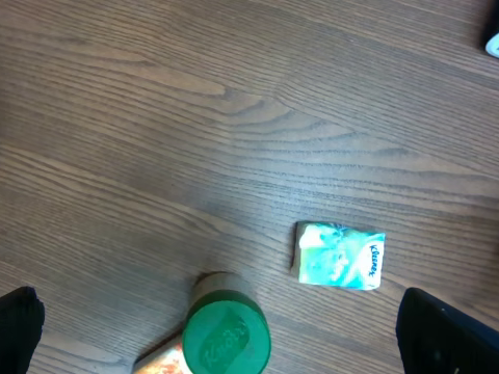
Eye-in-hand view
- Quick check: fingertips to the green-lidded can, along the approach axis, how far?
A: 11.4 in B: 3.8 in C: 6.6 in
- B
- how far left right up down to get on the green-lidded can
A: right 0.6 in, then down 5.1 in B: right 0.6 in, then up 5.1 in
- A
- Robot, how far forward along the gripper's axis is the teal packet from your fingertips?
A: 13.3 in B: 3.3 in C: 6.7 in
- C
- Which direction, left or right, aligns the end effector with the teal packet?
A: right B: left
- A
